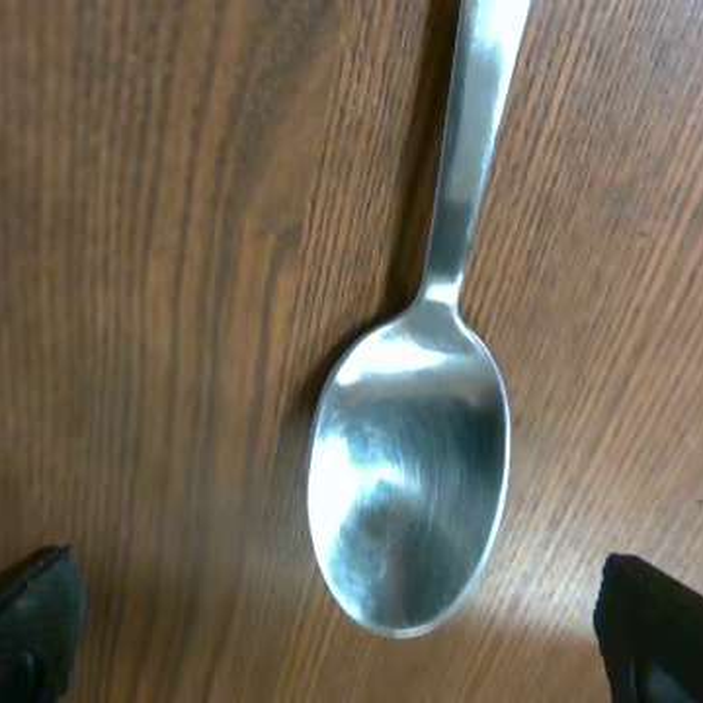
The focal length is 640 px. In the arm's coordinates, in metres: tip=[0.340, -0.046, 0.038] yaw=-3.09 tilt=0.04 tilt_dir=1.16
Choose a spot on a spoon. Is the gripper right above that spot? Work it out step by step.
Spoon: pixel (411, 420)
Going straight down, the gripper lands at: (338, 426)
Gap right in the picture ≈ 0.016 m
Gap up in the picture ≈ 0.000 m
Picture right, in the arm's axes = (cos(yaw), sin(yaw)) = (cos(-3.09), sin(-3.09)) = (-0.999, -0.052)
Picture up, in the arm's axes = (-sin(yaw), cos(yaw)) = (0.052, -0.999)
Move = gap right · picture right + gap up · picture up = 0.016 · (-0.999, -0.052) + 0.000 · (0.052, -0.999) = (-0.016, -0.001) m
New position = tip + move = (0.340, -0.046) + (-0.016, -0.001) = (0.324, -0.047) m
Length of the move = √((-0.016)² + (-0.001)²) = 0.016 m
Lined up (within 0.02 m)? 0.016 < 0.02, so yes
